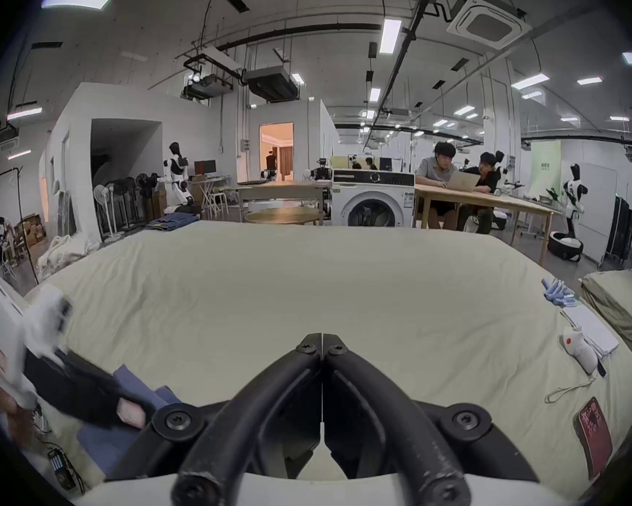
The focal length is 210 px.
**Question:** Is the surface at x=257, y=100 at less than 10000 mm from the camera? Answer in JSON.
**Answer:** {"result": true}

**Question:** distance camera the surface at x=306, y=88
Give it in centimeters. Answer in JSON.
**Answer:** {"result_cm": 634.5}

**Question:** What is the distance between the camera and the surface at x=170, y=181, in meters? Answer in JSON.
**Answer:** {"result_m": 2.978}

